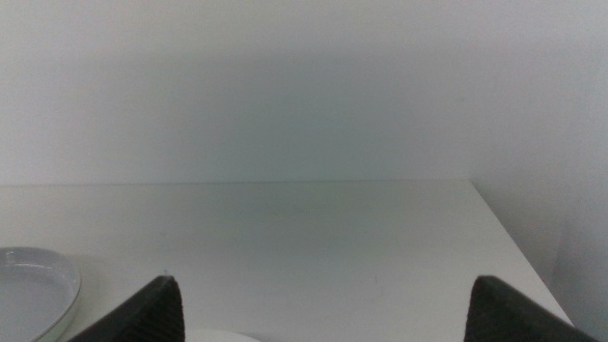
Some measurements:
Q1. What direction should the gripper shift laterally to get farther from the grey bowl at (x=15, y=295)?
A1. right

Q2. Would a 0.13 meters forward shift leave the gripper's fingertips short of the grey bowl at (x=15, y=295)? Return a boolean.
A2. True

